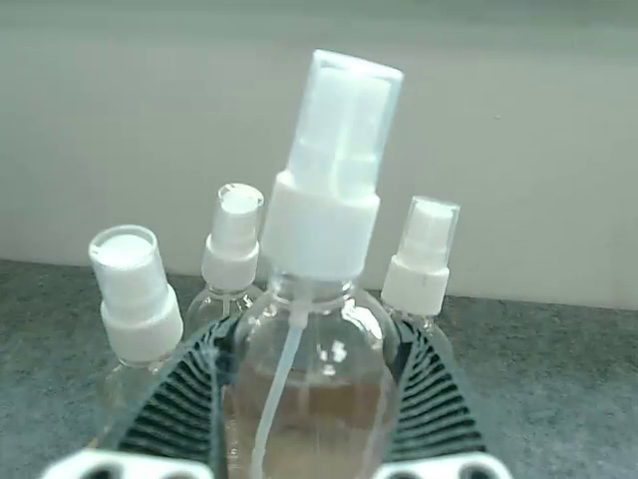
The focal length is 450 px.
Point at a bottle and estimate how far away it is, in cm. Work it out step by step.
Location: (413, 293)
Opposite edges: (387, 275), (447, 277)
Apparent span = sqrt((447 - 387)**2 + (277 - 275)**2) = 60 px
Actual span ~ 2.2 cm
Depth = focal length * actual span / apparent span = 450 * 2.2 / 60 = 16.5 cm
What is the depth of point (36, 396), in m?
0.265
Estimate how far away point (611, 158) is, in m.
0.347
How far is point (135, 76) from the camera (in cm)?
35.8
